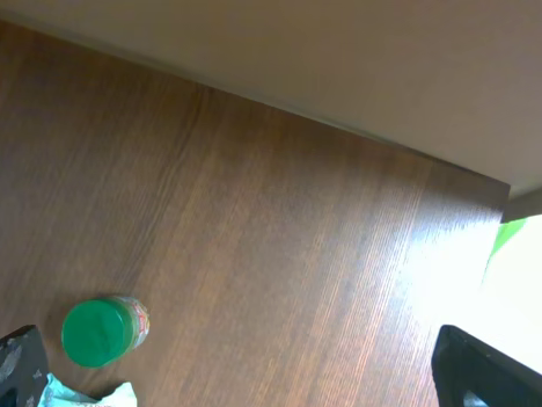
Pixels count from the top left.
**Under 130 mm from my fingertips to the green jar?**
Nope

